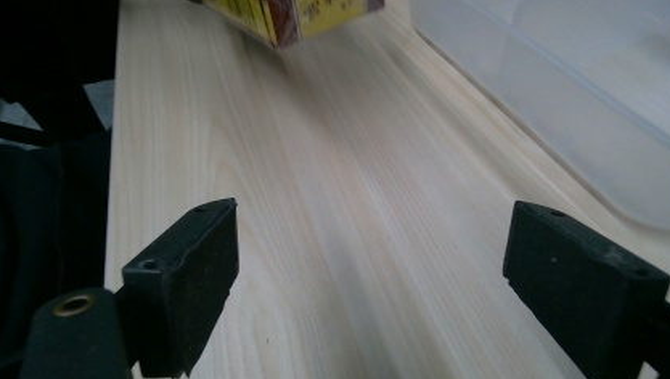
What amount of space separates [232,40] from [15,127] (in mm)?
1189

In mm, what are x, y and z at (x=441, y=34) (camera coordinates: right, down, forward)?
(69, -100, 225)

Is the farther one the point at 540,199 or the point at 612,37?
the point at 612,37

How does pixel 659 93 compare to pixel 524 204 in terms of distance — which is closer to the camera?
pixel 524 204

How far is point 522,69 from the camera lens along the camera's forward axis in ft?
0.550

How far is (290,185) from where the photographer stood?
0.193m

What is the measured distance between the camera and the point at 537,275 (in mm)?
84

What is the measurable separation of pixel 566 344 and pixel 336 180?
0.132 metres

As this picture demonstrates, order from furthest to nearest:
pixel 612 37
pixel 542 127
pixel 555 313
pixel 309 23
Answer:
pixel 612 37 → pixel 542 127 → pixel 309 23 → pixel 555 313

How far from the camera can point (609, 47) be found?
0.224m

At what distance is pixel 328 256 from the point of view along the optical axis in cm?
16.5

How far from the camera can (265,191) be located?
0.193m

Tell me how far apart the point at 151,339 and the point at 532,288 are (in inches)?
3.37

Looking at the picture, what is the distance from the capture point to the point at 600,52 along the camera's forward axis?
222mm

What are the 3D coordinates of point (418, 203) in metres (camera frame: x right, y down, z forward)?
(0.042, 0.007, 0.176)

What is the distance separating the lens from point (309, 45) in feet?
0.895

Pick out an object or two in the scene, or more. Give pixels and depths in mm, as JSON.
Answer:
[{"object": "container", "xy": [577, 87], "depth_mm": 142}]

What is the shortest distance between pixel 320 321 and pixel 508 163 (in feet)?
0.410
